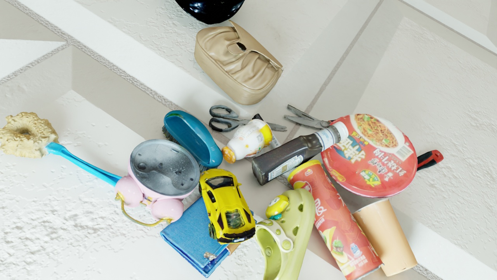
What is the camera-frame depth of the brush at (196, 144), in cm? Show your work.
Edge pixels: (166, 113), (220, 165)
Real span across the line of sight ≈ 13.7 cm
Span in pixels = √((220 - 166)² + (165 - 113)²) = 75 px
Focal length ≈ 360 px
Distance from the camera = focal length · real span / span in pixels = 360 · 13.7 / 75 = 65.8 cm
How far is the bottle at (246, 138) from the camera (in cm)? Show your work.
Edge pixels: (223, 158), (269, 126)
Real span across the line of sight ≈ 10.9 cm
Span in pixels = √((269 - 223)² + (158 - 126)²) = 56 px
Distance from the camera = focal length · real span / span in pixels = 360 · 10.9 / 56 = 70.1 cm
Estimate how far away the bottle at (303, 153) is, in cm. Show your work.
Edge pixels: (253, 174), (345, 125)
Real span across the line of sight ≈ 19.8 cm
Span in pixels = √((345 - 253)² + (174 - 125)²) = 104 px
Distance from the camera = focal length · real span / span in pixels = 360 · 19.8 / 104 = 68.5 cm
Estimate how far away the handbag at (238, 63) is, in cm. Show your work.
Edge pixels: (201, 29), (266, 95)
Real span across the line of sight ≈ 20.9 cm
Span in pixels = √((266 - 201)² + (95 - 29)²) = 93 px
Distance from the camera = focal length · real span / span in pixels = 360 · 20.9 / 93 = 80.9 cm
